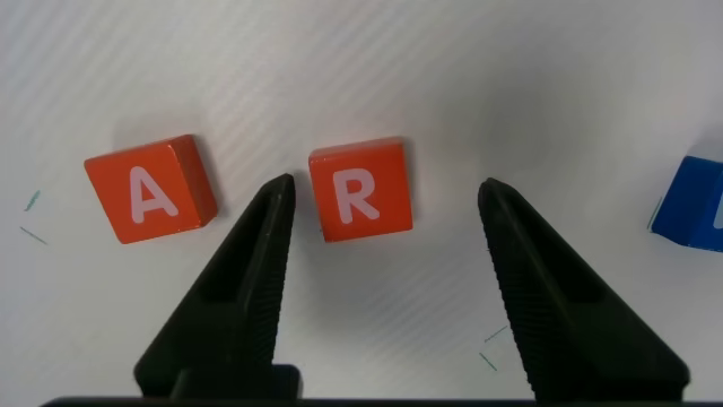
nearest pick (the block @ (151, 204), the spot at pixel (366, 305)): the block @ (151, 204)
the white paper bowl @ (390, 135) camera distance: not in view
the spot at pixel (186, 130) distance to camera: 12 centimeters
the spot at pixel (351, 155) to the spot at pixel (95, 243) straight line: 10 centimeters
